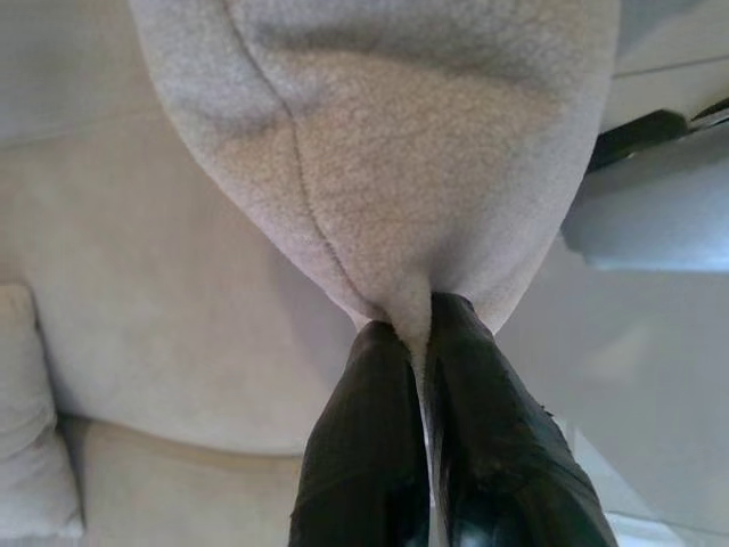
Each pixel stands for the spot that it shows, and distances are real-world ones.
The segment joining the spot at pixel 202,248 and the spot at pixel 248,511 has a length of 10 inches.
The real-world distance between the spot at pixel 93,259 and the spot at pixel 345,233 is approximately 15 inches.
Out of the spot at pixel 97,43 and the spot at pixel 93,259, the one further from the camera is the spot at pixel 93,259.
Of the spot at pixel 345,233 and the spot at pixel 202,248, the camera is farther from the spot at pixel 202,248.
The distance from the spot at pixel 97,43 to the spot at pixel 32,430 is 14 inches.
